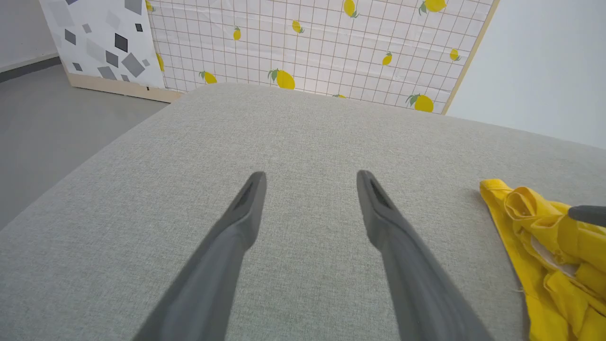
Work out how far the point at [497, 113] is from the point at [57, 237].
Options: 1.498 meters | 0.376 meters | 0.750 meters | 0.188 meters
1.498 meters

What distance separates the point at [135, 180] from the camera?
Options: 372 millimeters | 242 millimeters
242 millimeters

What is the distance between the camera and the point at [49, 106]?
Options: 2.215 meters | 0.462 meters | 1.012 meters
1.012 meters

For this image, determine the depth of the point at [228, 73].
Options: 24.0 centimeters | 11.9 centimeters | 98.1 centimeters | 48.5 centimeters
98.1 centimeters

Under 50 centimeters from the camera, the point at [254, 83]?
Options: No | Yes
No

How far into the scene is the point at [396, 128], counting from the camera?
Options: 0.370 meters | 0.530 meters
0.370 meters

